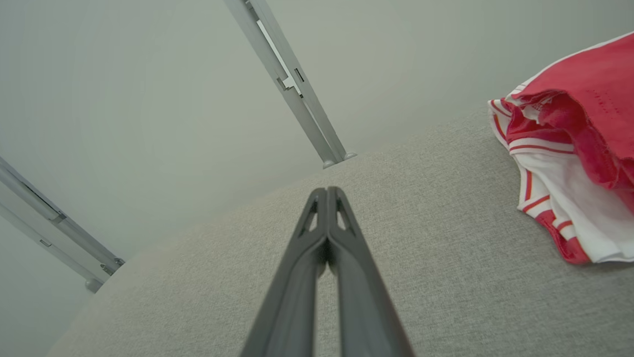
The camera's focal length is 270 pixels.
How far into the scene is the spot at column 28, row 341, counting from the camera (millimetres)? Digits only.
800

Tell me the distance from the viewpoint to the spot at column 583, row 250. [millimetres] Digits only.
162

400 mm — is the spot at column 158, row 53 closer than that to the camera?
nope

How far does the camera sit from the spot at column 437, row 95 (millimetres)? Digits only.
661

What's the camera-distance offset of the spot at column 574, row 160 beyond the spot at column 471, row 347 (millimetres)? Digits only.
47

